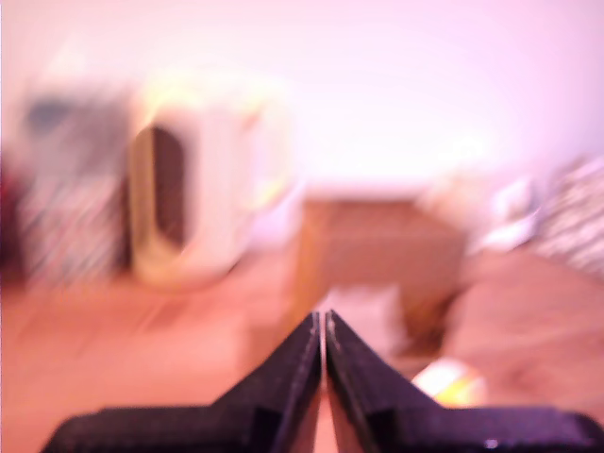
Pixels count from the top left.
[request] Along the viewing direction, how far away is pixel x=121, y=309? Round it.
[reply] The depth is 0.56 m.
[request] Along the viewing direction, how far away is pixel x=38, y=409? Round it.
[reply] The depth is 0.39 m.
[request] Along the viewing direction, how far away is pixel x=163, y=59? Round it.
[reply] The depth is 0.65 m.
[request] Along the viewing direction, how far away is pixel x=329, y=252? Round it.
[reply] The depth is 0.37 m.
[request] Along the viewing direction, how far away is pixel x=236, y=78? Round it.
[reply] The depth is 0.69 m.
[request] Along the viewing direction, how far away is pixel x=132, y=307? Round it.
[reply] The depth is 0.57 m.
